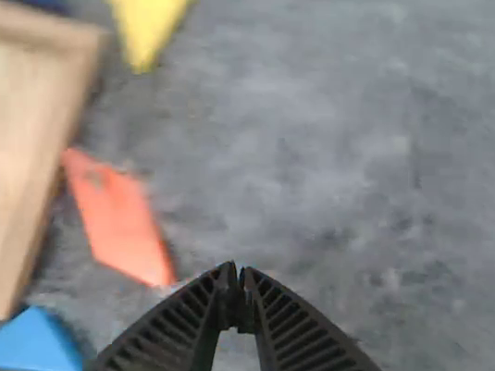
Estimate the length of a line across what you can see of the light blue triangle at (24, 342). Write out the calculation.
Actual span: about 2.2 cm
Endpoints: (22, 370), (27, 308)
Span in pixels = sqrt((27 - 22)^2 + (370 - 308)^2) = 62 px
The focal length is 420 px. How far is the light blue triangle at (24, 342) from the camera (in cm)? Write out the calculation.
Depth = focal length * actual span / span in pixels = 420 * 2.2 / 62 = 14.9 cm
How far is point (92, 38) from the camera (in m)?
0.179
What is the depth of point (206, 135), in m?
0.186
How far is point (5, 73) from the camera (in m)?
0.178
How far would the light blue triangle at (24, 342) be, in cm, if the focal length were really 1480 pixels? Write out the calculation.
Depth = focal length * actual span / span in pixels = 1480 * 2.2 / 62 = 52.5 cm
